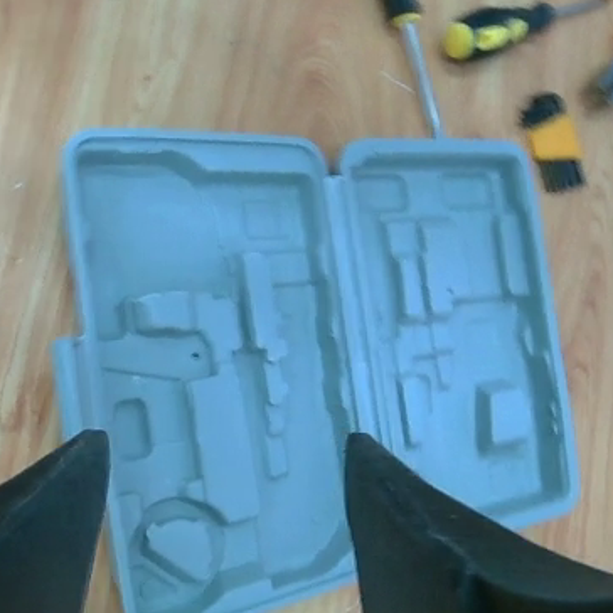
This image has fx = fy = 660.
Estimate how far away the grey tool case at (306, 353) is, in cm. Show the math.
Real size ~ 20.3 cm
Edge pixels: (272, 136), (343, 584)
Size in pixels = sqrt((343 - 272)**2 + (584 - 136)**2) = 454 px
Distance from the camera = focal length * real size / size in pixels = 660 * 20.3 / 454 = 29.5 cm
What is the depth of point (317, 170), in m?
0.302
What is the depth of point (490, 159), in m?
0.350
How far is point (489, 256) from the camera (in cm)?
35.3
